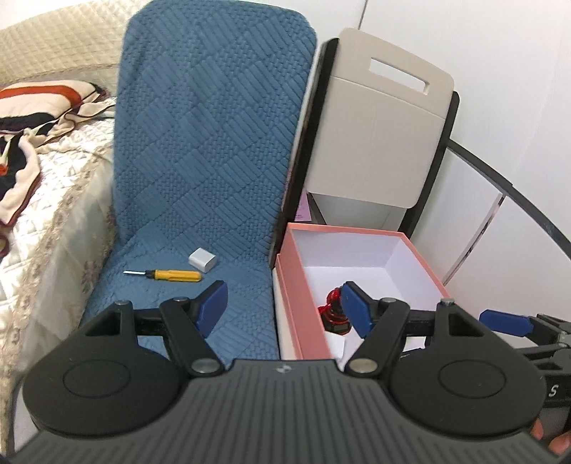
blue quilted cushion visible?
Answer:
yep
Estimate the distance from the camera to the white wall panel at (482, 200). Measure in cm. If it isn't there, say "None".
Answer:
50.8 cm
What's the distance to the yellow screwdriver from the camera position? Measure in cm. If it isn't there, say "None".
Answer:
52.0 cm
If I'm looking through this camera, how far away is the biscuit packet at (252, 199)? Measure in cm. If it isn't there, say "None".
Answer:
None
